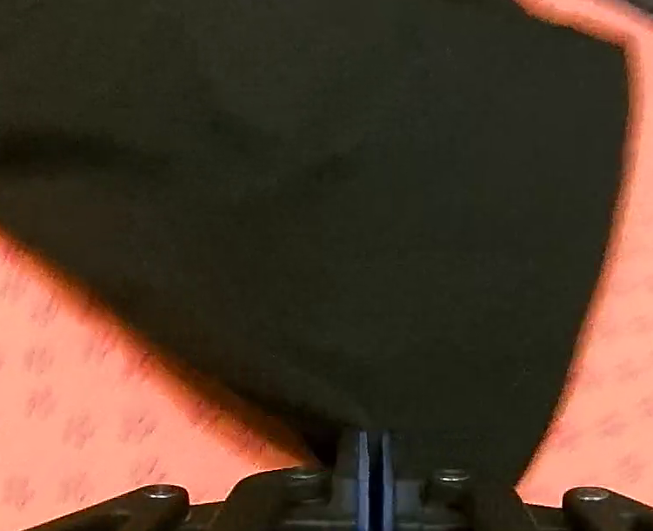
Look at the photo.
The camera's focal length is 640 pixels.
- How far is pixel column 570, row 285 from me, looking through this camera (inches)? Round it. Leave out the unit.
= 10
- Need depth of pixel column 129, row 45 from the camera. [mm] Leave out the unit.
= 317
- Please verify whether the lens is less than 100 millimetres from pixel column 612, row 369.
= nope
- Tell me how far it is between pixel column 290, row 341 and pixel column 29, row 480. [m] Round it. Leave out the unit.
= 0.10
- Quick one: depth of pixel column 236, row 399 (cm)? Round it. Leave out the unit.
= 21
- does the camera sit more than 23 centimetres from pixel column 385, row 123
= yep
